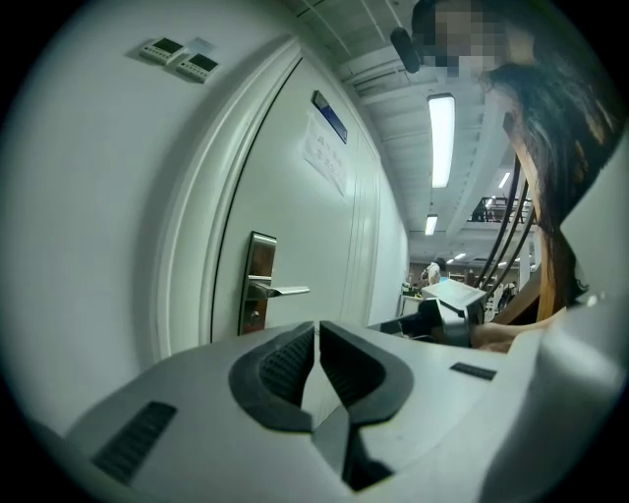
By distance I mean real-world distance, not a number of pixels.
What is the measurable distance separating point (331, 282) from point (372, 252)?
517 millimetres

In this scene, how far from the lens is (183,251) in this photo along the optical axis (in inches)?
7.72

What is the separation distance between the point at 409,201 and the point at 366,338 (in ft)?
10.02

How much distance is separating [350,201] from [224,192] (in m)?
0.57

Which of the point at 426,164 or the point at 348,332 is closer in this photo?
the point at 348,332

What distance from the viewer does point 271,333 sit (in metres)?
0.08

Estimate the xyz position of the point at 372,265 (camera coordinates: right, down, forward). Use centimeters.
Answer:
(39.3, 10.2, 97.1)

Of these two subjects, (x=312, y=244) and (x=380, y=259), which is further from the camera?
(x=380, y=259)

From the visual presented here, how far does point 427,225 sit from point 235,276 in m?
3.26

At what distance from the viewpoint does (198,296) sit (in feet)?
0.73

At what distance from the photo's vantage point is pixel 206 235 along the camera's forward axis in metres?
0.23

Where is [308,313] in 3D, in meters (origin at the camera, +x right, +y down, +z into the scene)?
(-0.024, 0.213, 0.478)

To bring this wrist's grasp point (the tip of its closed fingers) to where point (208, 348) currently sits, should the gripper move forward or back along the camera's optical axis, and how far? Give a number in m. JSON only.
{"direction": "back", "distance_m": 0.050}

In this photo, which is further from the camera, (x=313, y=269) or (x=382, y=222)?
(x=382, y=222)

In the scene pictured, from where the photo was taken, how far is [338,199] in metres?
0.61

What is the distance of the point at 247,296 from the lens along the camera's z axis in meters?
0.30

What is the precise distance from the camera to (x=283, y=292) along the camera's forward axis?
310mm

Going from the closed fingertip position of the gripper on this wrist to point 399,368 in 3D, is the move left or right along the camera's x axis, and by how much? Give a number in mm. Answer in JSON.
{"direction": "right", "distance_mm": 27}

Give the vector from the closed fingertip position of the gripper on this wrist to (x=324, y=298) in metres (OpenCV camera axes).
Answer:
(0.028, 0.129, 0.444)

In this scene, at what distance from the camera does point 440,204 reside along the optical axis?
2.21 metres

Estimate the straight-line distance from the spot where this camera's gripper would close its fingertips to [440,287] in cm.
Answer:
16.9

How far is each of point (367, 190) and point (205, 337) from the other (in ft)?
3.34

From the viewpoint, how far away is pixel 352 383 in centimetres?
6.8

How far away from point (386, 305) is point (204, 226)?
1.91 meters

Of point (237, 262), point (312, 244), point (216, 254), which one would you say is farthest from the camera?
point (312, 244)

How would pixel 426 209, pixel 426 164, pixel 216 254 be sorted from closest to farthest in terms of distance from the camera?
pixel 216 254
pixel 426 164
pixel 426 209

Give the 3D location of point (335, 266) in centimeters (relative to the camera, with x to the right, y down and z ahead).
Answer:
(8.4, 6.6, 60.6)
